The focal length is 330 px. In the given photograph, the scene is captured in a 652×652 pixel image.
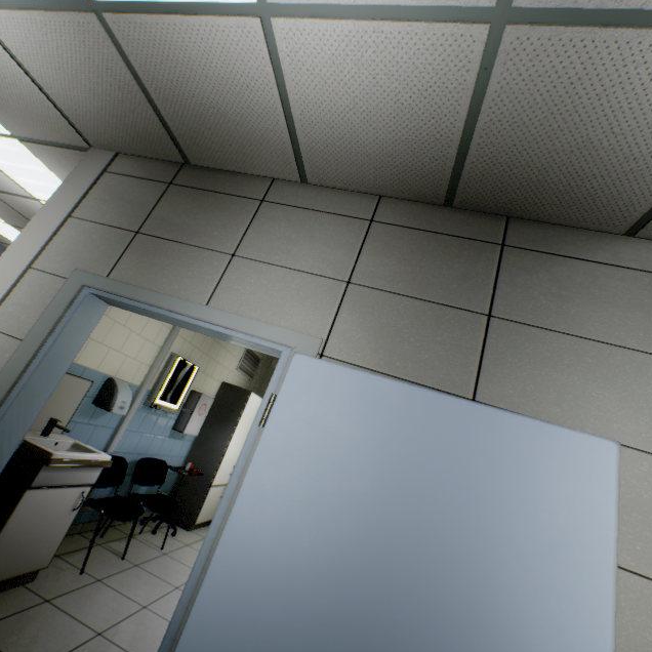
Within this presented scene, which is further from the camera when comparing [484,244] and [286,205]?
[286,205]

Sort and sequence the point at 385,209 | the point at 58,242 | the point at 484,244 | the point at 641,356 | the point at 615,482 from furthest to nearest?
the point at 58,242 → the point at 385,209 → the point at 484,244 → the point at 641,356 → the point at 615,482

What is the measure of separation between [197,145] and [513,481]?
9.12 ft

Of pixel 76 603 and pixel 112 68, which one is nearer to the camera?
pixel 112 68

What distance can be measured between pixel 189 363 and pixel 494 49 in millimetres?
4317

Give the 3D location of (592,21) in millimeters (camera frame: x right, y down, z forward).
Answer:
(950, -1089, 1168)

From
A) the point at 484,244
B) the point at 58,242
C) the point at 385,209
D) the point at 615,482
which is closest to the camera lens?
the point at 615,482

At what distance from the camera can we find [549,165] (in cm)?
166

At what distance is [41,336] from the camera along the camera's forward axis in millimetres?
2111

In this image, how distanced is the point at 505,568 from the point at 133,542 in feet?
13.6

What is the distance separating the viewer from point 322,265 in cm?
208

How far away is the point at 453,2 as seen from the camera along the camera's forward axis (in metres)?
1.24

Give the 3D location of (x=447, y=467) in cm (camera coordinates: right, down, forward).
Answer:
(51, 60, 138)

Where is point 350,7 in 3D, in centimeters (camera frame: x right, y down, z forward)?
(10, -133, 137)

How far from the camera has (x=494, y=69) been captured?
4.53 feet

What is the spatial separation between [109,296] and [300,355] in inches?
56.6

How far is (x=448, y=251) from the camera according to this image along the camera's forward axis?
2.00m

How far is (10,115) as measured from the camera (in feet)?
9.29

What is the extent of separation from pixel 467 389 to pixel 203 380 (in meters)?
4.30

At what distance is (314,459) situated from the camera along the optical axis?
4.94ft

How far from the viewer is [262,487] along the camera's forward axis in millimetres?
1502

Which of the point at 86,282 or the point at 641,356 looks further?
the point at 86,282

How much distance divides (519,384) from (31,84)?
382cm
